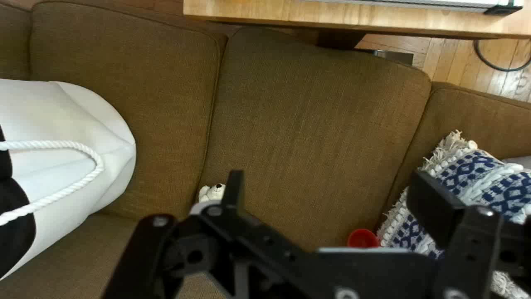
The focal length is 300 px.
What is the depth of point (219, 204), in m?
0.123
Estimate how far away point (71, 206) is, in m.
0.618
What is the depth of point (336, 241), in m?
0.864
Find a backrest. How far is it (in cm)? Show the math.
Pixel: (320, 107)
Opposite edges: (213, 114), (397, 169)
Apparent size = sqrt((397 - 213)^2 + (169 - 114)^2) = 192 px
True size ≈ 52.7 cm
Depth = focal length * true size / apparent size = 300 * 52.7 / 192 = 82.3 cm
